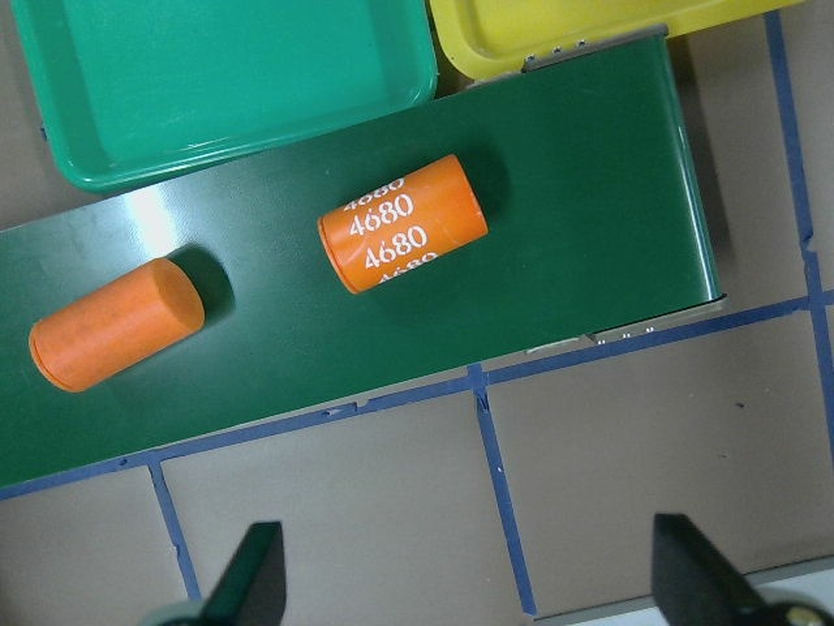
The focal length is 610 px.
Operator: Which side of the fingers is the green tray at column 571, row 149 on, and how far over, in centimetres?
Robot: 7.1 right
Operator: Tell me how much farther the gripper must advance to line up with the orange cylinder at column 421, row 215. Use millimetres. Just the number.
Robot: 155
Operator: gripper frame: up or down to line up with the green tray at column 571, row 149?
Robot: up
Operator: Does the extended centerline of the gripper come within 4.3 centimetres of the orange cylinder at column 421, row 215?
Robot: no
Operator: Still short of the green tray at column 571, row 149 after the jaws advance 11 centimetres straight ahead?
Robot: yes
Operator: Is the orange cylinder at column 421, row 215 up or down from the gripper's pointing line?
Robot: up
